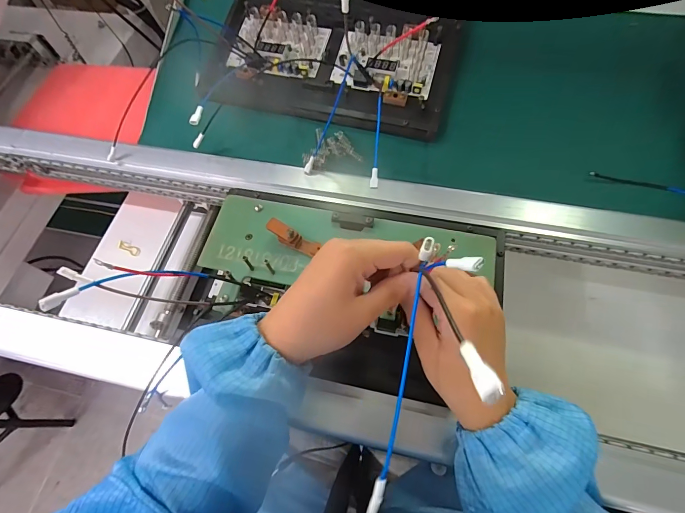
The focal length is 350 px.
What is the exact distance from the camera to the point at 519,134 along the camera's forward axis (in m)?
0.50

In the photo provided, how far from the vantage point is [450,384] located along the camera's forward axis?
262mm

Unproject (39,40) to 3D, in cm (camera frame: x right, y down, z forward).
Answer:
(-63.3, -45.2, 73.9)

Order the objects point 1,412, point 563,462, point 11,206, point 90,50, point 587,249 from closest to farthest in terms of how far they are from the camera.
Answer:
point 563,462 → point 587,249 → point 11,206 → point 90,50 → point 1,412

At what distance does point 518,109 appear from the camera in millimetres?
495

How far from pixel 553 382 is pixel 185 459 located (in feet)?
1.52

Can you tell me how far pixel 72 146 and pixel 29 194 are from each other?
0.17 metres

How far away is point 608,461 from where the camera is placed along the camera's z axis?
1015 millimetres

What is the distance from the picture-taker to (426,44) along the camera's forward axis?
472 mm

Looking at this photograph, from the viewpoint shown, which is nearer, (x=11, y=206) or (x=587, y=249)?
(x=587, y=249)

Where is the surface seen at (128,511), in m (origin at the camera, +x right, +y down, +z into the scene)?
(-0.155, 0.185, 0.256)

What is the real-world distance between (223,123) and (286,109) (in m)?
0.09

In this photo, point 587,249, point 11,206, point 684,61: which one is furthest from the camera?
point 11,206

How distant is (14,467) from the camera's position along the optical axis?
1.03 m

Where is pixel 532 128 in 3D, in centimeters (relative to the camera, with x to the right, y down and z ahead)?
(26.4, -17.9, 49.1)

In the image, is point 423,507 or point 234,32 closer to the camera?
point 423,507

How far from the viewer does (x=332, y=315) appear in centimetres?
23.0

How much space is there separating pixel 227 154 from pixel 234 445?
374mm

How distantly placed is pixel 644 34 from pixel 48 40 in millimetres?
1069

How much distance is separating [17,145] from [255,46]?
38.5 cm

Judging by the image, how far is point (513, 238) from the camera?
16.62 inches

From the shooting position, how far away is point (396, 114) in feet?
1.50

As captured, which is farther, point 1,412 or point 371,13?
point 1,412
